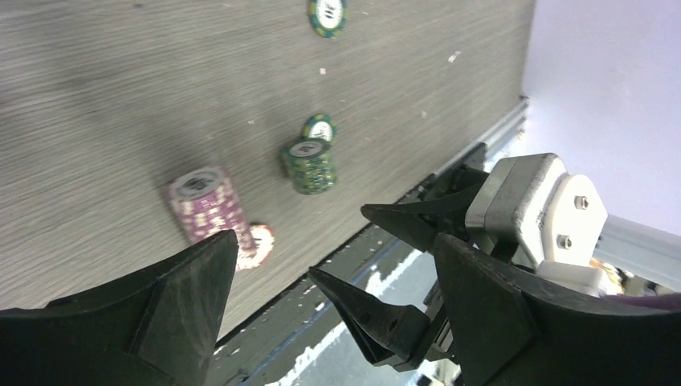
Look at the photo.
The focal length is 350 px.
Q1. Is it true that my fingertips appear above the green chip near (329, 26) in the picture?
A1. No.

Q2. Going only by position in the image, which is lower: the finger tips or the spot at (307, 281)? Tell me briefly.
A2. The spot at (307, 281) is lower in the image.

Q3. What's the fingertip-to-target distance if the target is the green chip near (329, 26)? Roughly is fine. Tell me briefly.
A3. Estimated at 21 cm.

